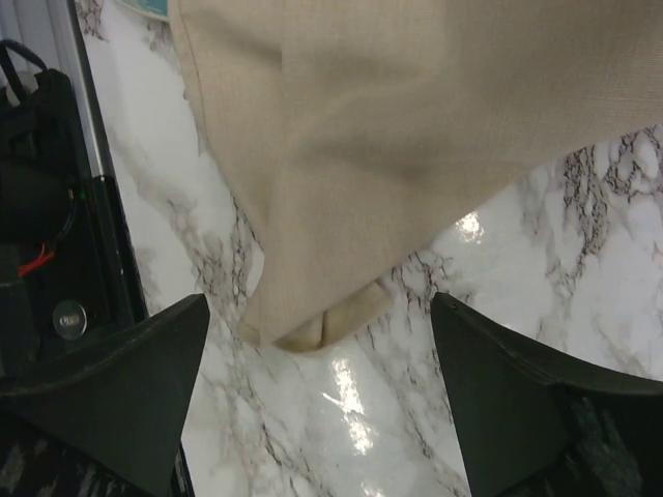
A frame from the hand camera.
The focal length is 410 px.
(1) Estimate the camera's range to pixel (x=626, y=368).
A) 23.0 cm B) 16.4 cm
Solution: A
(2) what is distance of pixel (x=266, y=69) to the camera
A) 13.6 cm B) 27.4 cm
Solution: B
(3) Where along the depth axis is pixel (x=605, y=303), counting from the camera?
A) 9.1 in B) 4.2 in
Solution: A
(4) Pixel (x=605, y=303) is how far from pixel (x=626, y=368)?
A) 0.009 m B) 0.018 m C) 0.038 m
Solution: C
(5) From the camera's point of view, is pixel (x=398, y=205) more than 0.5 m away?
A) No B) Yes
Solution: A
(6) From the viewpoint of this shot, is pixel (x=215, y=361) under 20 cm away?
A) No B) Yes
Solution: A
